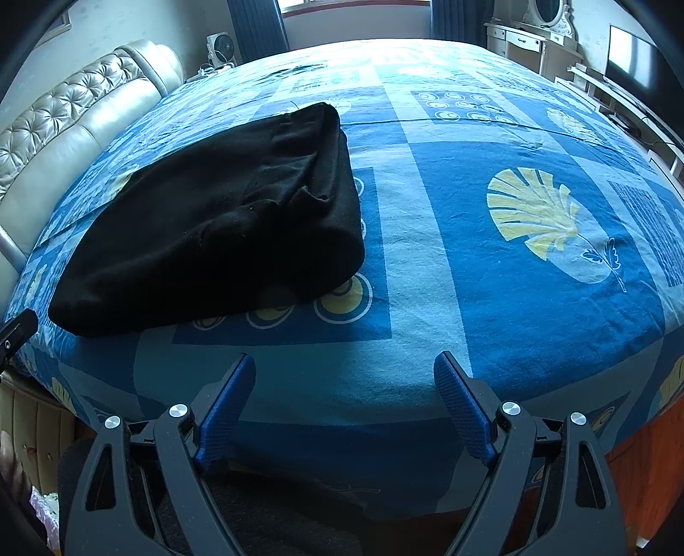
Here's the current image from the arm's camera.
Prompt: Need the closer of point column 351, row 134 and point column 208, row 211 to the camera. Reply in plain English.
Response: I'd say point column 208, row 211.

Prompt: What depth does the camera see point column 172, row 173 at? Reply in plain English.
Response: Approximately 211 mm.

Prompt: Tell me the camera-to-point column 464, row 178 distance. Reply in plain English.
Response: 188 mm.

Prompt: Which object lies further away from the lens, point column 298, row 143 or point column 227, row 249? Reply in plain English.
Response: That would be point column 298, row 143.

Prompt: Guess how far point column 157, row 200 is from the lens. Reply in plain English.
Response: Maybe 199 mm.

